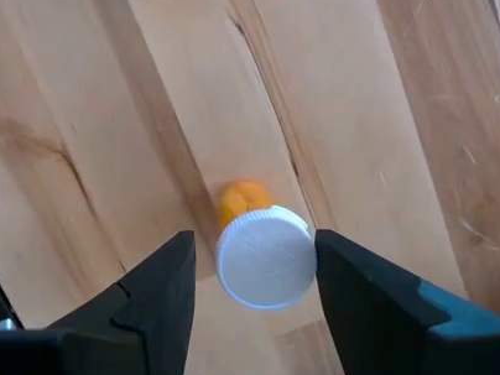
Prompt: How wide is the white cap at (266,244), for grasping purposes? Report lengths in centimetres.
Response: 2.4

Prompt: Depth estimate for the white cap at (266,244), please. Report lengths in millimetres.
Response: 100

